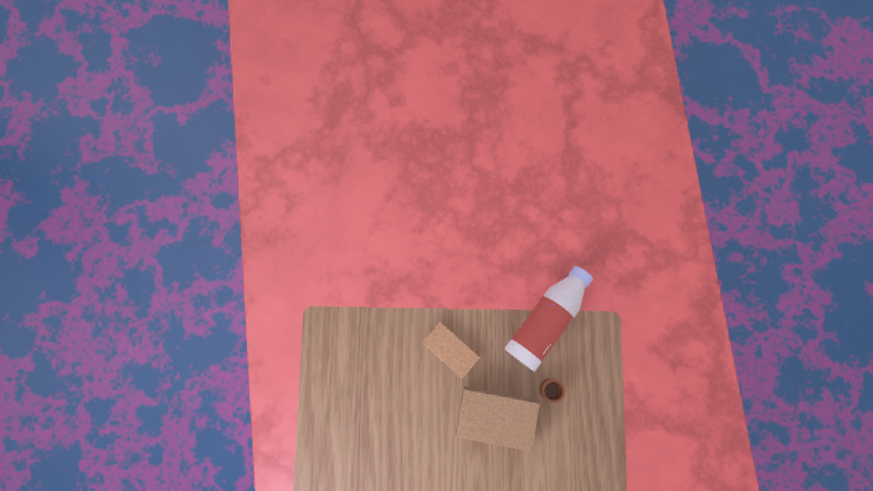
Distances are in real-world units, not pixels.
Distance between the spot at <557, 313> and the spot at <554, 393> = 11.7 cm
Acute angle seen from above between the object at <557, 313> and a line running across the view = 52°
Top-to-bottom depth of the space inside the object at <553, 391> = 2.4 cm
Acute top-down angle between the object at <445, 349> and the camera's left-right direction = 42°
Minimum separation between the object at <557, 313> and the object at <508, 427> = 3.8 cm
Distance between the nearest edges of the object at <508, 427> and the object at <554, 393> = 1.0 cm
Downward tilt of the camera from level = 81°
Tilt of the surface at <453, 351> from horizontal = 0°
